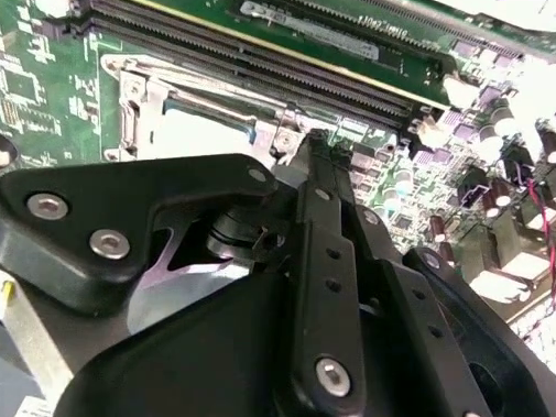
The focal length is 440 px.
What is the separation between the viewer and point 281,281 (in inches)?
3.46

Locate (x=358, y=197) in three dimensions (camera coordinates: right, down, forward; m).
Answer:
(0.040, -0.006, 0.215)

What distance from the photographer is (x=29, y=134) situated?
22.8 cm

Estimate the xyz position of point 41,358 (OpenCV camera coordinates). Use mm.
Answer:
(-37, 23, 69)

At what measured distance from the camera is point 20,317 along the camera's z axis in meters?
0.07

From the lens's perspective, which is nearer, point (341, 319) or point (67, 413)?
point (67, 413)

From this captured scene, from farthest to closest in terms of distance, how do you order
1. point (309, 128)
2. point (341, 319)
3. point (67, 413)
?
point (309, 128) → point (341, 319) → point (67, 413)

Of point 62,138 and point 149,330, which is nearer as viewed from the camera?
point 149,330

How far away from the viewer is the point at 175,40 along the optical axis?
0.17 meters

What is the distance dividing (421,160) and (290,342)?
0.12 m

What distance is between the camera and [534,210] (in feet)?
0.61

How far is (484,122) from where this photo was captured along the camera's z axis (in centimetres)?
17.4

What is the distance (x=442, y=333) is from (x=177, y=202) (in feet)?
0.19

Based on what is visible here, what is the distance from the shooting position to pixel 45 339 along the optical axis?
2.65 inches

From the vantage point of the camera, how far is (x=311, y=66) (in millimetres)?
166

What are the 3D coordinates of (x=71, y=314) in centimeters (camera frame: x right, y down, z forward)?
(-3.3, 1.7, 7.1)

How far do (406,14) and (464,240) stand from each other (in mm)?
123

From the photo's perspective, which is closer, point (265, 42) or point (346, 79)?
point (265, 42)

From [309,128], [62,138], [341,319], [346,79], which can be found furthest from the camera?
[62,138]

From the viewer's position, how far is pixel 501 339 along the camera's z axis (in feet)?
0.32

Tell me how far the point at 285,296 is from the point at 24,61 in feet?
0.59

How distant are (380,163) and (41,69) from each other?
160 millimetres

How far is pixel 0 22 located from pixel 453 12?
0.19 m
